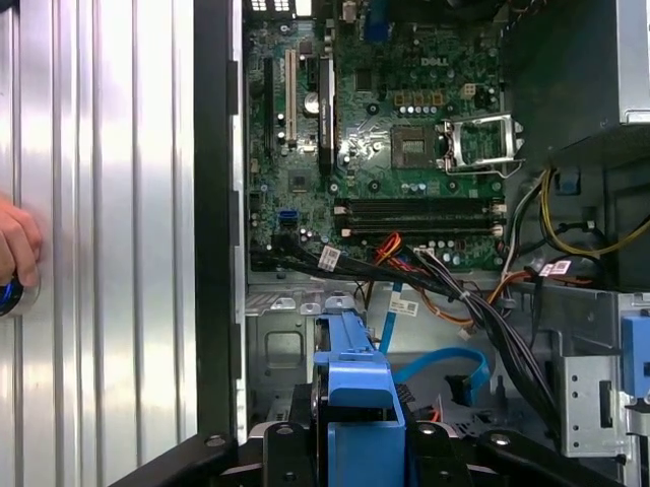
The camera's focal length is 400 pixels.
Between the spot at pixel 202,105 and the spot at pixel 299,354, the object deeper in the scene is the spot at pixel 299,354.
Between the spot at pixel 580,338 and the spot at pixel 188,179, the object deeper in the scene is the spot at pixel 188,179.
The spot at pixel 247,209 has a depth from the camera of 37.4cm.
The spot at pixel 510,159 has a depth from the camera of 36.3cm.
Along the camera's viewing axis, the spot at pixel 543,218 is 36.6cm out.
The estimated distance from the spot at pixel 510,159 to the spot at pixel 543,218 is 6.2cm.
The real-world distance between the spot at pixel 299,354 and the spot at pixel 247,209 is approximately 14.9cm.
